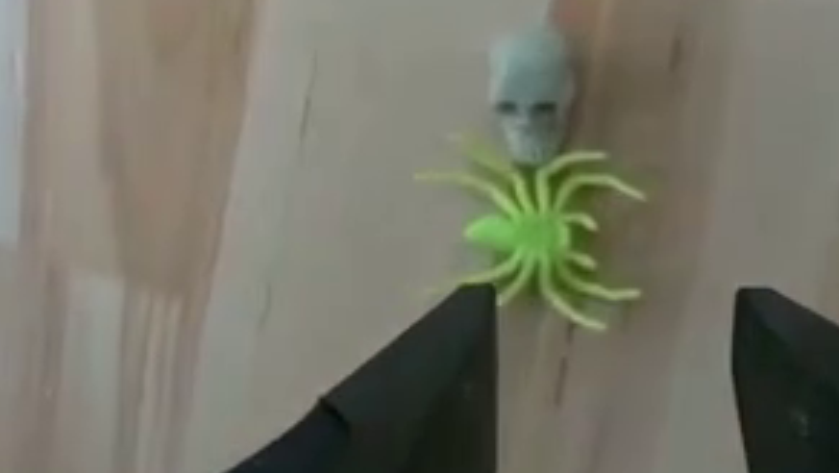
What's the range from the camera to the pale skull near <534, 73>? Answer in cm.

The pale skull near <534, 73> sits 13.4cm from the camera.

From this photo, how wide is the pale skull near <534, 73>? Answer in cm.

To grasp the pale skull near <534, 73>, the gripper must open about 1.2cm.

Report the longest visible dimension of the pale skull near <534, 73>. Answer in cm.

The longest measurement of the pale skull near <534, 73> is around 1.9cm.

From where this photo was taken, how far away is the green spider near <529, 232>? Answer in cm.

The estimated depth of the green spider near <529, 232> from the camera is 13.8cm.

